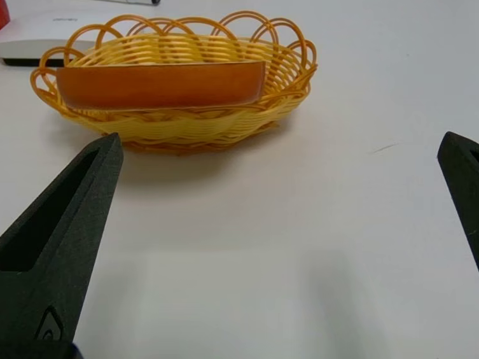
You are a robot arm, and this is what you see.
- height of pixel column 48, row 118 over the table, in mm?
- Its height is 0 millimetres.
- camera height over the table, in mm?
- The camera is at 184 millimetres.
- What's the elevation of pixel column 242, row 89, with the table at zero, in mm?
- It's 82 millimetres up.
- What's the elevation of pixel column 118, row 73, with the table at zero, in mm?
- It's 95 millimetres up.
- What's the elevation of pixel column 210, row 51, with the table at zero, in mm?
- Its height is 33 millimetres.
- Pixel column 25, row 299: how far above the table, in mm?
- It's 123 millimetres up.
